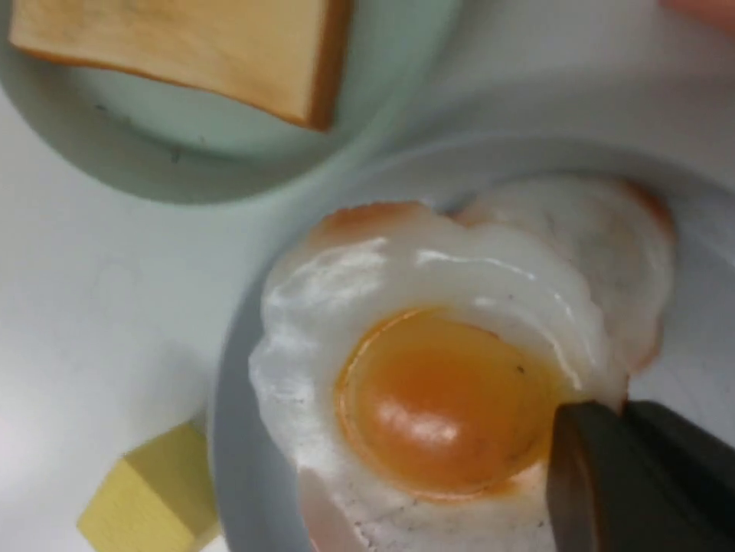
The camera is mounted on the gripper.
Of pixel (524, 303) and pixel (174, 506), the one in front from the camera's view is pixel (524, 303).
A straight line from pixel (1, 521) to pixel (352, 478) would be 23 cm long.
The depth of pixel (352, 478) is 14 cm.
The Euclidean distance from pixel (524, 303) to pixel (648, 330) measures 8 cm.
